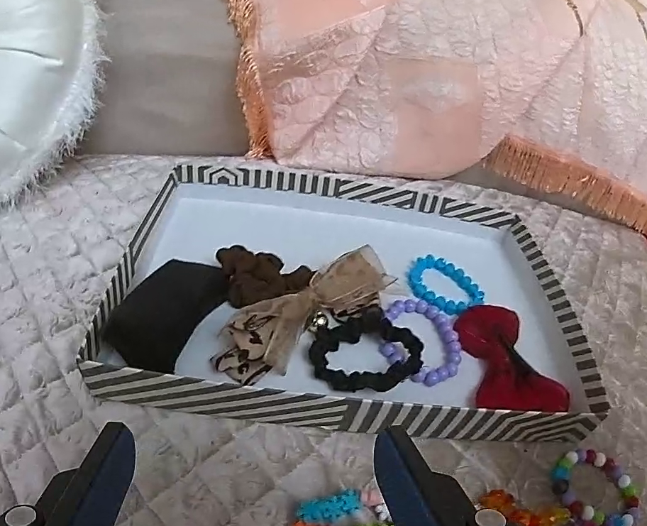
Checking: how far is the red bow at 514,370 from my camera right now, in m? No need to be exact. 0.27 m
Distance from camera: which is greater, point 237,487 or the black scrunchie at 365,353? The black scrunchie at 365,353
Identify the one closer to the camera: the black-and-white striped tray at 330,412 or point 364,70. The black-and-white striped tray at 330,412
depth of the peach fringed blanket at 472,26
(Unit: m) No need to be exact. 0.43 m
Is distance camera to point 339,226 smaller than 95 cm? Yes
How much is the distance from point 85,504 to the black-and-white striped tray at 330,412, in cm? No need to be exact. 16 cm
